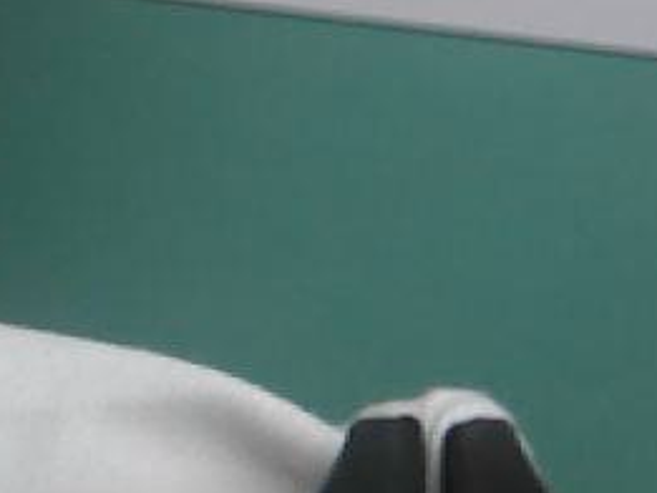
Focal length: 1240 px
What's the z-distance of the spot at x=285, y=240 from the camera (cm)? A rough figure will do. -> 39 cm
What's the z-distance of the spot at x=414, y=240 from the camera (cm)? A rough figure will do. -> 40 cm
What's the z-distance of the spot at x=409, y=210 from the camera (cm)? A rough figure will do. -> 40 cm
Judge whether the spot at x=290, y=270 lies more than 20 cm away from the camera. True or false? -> True
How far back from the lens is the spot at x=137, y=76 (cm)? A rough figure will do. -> 41 cm
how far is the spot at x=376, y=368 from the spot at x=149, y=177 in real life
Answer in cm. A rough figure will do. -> 9 cm
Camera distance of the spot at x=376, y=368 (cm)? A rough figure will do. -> 38 cm
